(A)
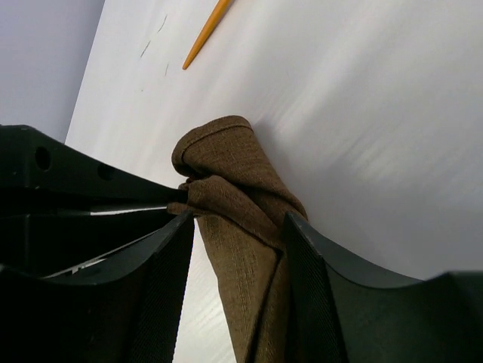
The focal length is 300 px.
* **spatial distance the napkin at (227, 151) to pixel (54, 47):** 491 millimetres
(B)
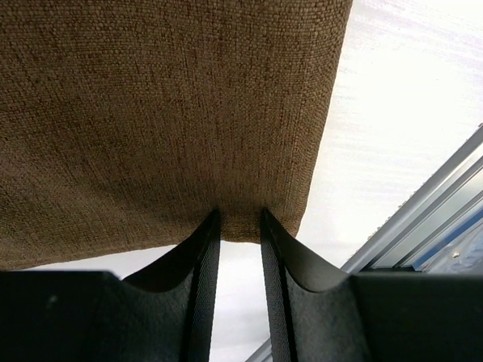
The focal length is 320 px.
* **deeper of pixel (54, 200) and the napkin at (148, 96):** pixel (54, 200)
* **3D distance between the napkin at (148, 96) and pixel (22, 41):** 33 millimetres
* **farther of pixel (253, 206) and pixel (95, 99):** pixel (253, 206)
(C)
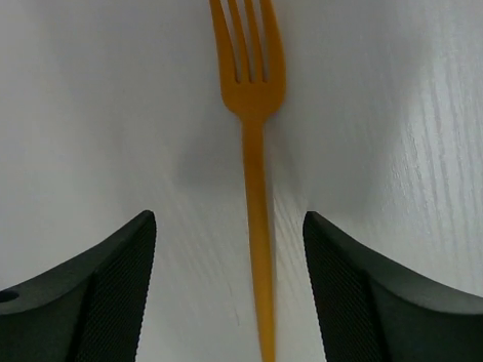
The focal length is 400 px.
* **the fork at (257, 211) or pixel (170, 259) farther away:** pixel (170, 259)
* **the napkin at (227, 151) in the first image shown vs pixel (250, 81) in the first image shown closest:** the napkin at (227, 151) in the first image shown
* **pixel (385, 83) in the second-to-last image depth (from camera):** 116 millimetres
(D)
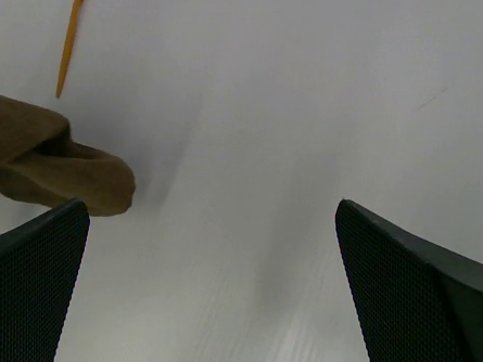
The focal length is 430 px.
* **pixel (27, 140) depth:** 244 millimetres
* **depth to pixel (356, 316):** 331 millimetres
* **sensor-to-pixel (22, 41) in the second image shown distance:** 80 millimetres
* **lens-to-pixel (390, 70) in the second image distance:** 112 millimetres
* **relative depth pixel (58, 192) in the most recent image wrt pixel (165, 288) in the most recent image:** -89 millimetres
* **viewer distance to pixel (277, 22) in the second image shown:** 86 millimetres
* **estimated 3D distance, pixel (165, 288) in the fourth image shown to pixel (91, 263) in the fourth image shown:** 80 millimetres
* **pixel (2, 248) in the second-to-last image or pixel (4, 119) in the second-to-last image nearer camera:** pixel (4, 119) in the second-to-last image
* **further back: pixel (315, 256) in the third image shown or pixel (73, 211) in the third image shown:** pixel (73, 211) in the third image shown
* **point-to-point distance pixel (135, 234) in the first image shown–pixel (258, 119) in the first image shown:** 103 millimetres
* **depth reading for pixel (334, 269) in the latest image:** 343 millimetres
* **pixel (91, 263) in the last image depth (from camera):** 397 millimetres
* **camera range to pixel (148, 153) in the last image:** 411 millimetres
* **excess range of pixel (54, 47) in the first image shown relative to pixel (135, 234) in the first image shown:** 352 millimetres
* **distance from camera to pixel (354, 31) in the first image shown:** 145 millimetres
